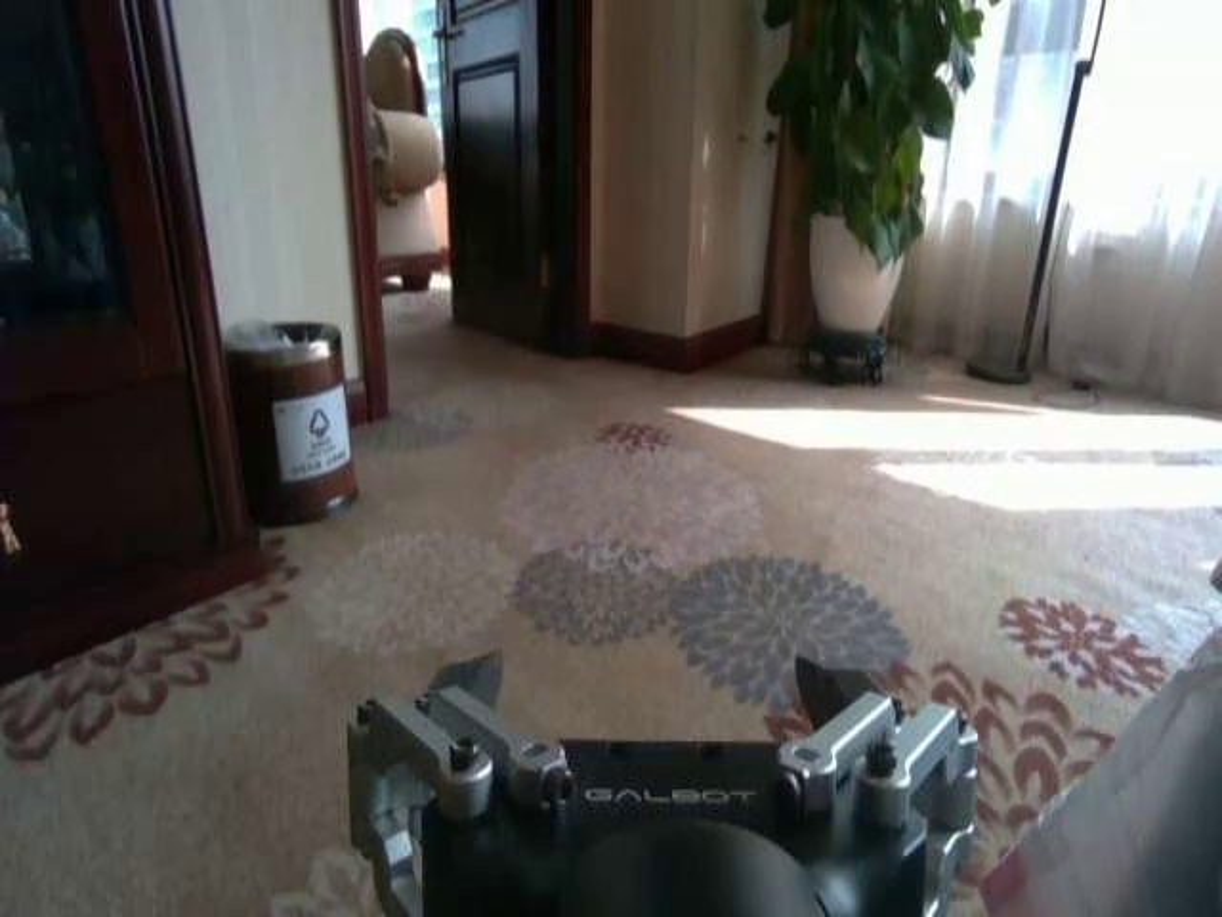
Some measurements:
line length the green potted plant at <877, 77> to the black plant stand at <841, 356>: 65.0 cm
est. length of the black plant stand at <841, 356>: 27.5 cm
